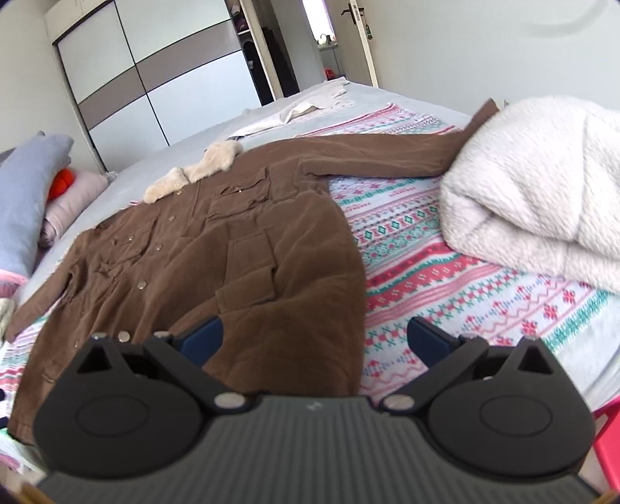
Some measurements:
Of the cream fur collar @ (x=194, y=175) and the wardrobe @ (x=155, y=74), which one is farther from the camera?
wardrobe

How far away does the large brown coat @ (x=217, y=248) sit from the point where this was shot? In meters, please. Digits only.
0.32

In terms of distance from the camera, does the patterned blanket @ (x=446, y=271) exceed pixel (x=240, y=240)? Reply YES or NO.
NO

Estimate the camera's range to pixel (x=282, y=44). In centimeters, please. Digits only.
299

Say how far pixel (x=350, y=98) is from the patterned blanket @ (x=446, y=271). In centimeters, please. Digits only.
85

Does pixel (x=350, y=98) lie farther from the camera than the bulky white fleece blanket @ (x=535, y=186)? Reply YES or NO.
YES

